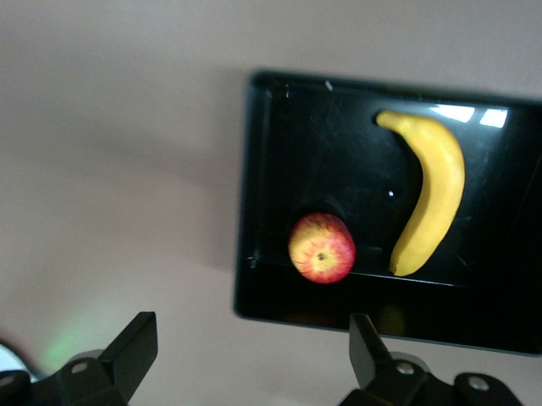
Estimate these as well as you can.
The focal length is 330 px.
Input: How far to the left or right of where the gripper is pointing is the apple?
Output: right by 5.9 cm
Input: Looking at the gripper, is the banana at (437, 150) off to its left or its right?
Output: right
Input: Tell me how much farther the gripper must advance to line up with the apple.
Output: 18.0 cm
Input: vertical distance from gripper axis to the banana (tool frame)?
Output: up by 10.4 cm
Input: In the eye-in-hand camera, how far vertically is the apple from the gripper's approach line?
Output: up by 0.8 cm
